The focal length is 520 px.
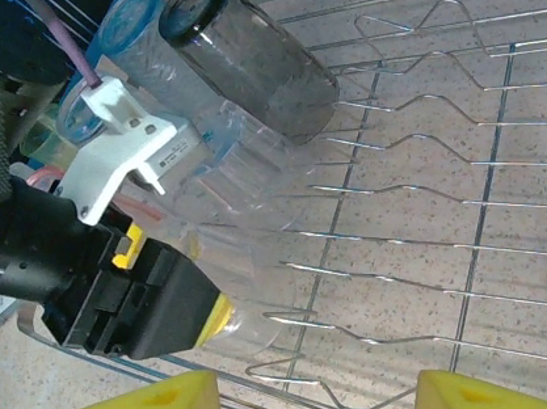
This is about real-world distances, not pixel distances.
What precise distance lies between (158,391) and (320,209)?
35.6cm

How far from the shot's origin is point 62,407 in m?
0.511

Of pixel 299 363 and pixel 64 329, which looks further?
pixel 299 363

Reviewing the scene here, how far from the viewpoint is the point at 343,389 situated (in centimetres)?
35.1

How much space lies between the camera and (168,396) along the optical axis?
0.081m

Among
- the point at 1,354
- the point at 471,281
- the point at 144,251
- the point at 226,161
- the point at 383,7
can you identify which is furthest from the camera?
the point at 1,354

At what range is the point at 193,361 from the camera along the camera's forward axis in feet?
1.447

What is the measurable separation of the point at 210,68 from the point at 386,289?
203 mm

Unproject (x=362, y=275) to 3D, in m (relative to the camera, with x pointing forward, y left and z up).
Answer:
(0.374, -0.066, -0.053)

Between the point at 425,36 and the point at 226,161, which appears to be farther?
the point at 425,36

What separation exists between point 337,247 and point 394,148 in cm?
9.3

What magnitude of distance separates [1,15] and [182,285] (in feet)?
0.480

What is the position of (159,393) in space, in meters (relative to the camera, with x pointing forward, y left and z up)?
(0.082, 0.018, -0.030)

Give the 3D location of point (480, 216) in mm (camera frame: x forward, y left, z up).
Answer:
(344, -143, -9)

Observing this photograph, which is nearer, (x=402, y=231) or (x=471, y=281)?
(x=471, y=281)

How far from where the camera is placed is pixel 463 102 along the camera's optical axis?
0.396 metres

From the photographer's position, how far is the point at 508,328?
30.6 centimetres

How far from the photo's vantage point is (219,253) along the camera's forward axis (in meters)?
0.337

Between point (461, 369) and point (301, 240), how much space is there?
168 mm

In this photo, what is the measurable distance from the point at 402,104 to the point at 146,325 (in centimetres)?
28.2

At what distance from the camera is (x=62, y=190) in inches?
10.83

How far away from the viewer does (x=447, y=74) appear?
0.416 meters

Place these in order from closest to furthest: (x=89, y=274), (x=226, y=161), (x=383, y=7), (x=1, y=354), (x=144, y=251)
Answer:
(x=89, y=274)
(x=144, y=251)
(x=226, y=161)
(x=383, y=7)
(x=1, y=354)
